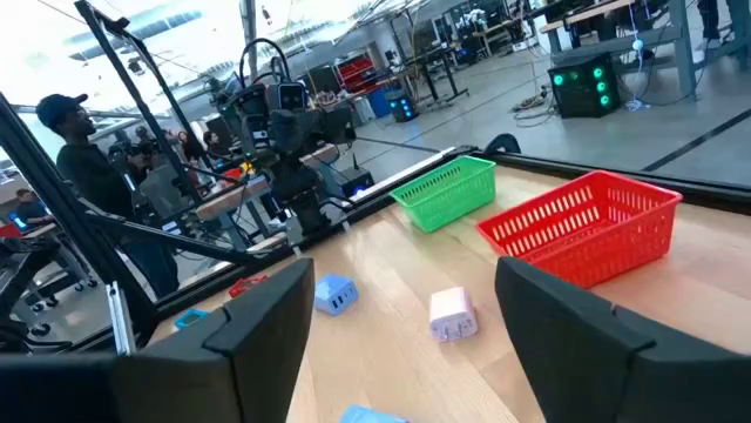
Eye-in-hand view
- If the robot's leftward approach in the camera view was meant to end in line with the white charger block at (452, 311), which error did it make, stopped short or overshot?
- overshot
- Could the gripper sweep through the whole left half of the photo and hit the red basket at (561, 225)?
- no
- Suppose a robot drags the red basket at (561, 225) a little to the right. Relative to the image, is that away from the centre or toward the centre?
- away from the centre
